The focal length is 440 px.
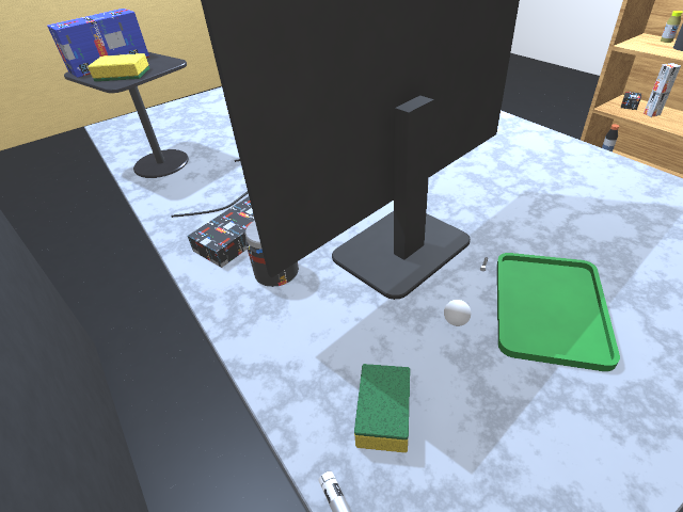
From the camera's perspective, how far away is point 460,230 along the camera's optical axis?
0.831 metres

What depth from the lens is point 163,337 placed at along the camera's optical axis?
1.789 meters

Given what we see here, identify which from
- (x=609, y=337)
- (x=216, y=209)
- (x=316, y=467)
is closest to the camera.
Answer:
(x=316, y=467)

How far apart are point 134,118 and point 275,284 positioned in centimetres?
93.8

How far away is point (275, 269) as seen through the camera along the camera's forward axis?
0.600 meters

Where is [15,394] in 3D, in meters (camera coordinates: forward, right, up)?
(0.781, -0.575, -0.244)

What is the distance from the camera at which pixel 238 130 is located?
46.4 centimetres

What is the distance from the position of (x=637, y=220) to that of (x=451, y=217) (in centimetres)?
34.1

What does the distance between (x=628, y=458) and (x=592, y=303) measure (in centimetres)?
24.3

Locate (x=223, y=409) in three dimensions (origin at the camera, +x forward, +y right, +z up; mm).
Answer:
(1528, -406, -528)

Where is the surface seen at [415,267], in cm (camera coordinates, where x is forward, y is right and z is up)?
(76.5, 12.8, -1.9)

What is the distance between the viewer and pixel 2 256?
3.693 feet

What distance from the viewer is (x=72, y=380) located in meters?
1.187

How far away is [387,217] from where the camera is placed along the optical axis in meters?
0.880

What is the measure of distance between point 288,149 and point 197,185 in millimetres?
592

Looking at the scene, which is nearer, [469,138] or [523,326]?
[523,326]

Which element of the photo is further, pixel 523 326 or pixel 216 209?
pixel 216 209

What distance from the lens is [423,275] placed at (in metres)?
0.748

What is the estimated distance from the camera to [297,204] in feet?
1.878

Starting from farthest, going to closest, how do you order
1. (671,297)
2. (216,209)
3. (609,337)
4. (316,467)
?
(216,209) > (671,297) > (609,337) > (316,467)

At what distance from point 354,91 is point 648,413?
1.779 ft

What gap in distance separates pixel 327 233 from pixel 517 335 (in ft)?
1.037
